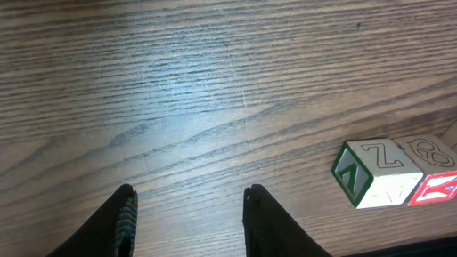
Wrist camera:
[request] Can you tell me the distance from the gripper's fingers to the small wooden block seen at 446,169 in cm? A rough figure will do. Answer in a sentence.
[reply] Distance from the claw tips to the small wooden block seen at 446,169 is estimated at 17 centimetres.
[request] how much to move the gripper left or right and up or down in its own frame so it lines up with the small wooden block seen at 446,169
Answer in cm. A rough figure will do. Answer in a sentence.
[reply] It's 15 centimetres right and 4 centimetres down in the gripper's frame.
